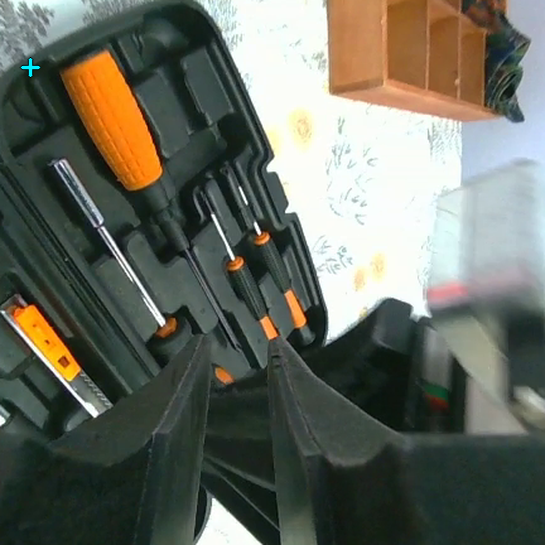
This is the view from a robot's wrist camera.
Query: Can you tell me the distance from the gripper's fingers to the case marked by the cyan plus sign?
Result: Looks like 5.4 inches.
